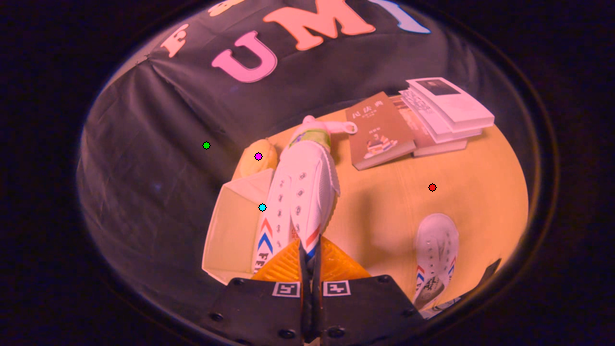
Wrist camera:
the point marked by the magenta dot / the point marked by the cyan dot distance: 0.205 m.
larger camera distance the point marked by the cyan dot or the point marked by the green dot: The point marked by the green dot.
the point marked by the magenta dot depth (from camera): 0.536 m.
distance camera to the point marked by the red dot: 0.283 m.
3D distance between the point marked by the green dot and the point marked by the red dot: 1.113 m.
